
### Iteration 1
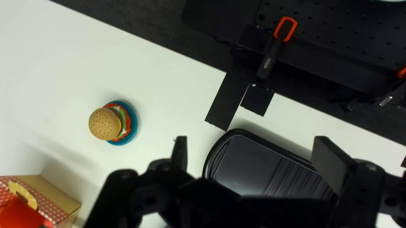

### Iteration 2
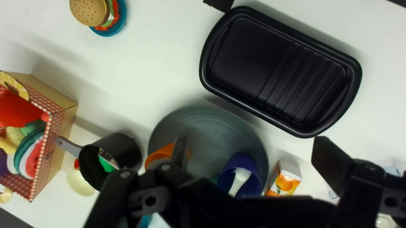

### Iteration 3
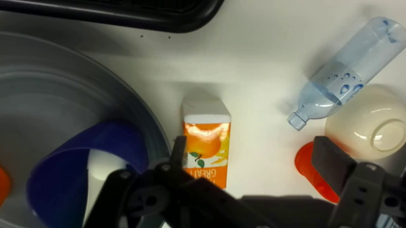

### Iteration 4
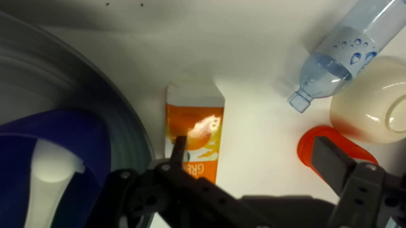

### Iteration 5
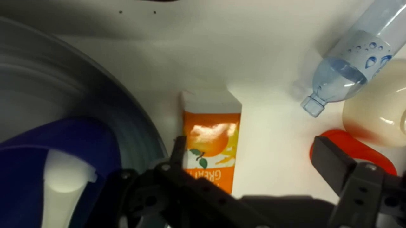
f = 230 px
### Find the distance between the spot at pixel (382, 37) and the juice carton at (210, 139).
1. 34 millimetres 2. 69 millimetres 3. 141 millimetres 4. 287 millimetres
3

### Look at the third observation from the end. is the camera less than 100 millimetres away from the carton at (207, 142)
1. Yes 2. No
2

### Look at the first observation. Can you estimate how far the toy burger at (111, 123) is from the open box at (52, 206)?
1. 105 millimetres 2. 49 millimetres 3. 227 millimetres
3

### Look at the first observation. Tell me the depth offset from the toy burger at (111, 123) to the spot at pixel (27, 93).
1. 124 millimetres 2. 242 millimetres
1

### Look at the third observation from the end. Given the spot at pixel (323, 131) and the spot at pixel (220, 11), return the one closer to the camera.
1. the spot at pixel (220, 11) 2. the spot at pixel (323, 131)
1

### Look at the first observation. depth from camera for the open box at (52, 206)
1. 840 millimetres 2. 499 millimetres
2

